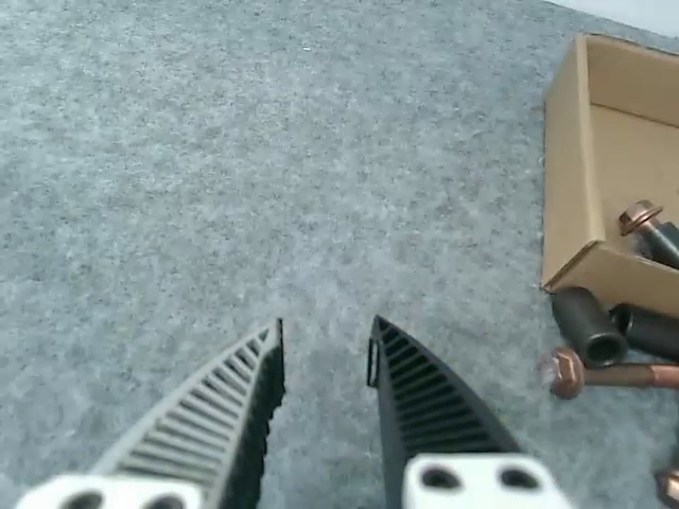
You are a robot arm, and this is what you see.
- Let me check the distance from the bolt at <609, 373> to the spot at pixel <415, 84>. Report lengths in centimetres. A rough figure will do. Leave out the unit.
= 18
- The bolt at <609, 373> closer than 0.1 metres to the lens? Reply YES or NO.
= NO
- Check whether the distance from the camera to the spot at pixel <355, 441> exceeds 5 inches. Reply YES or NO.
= YES
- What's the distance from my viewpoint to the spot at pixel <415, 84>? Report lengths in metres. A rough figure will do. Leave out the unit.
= 0.28
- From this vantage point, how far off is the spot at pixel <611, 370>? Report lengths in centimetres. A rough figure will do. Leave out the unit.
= 19
